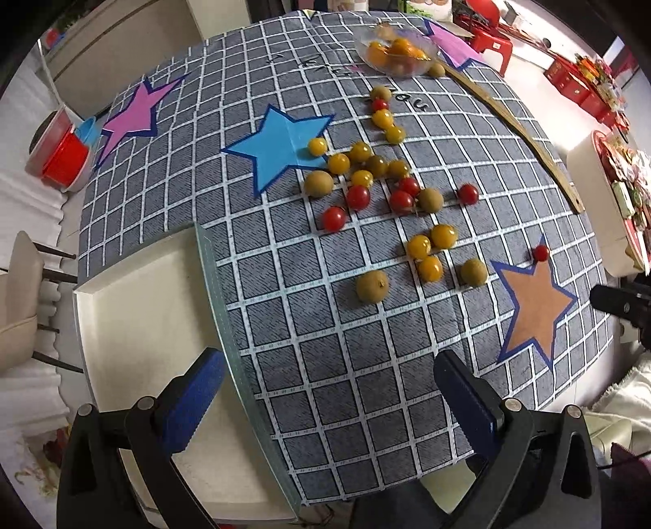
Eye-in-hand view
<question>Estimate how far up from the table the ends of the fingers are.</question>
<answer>0.079 m.</answer>
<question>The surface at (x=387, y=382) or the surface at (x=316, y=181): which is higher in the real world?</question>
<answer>The surface at (x=316, y=181).</answer>
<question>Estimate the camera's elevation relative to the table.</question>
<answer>0.214 m.</answer>
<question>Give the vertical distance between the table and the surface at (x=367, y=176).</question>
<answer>0.015 m.</answer>
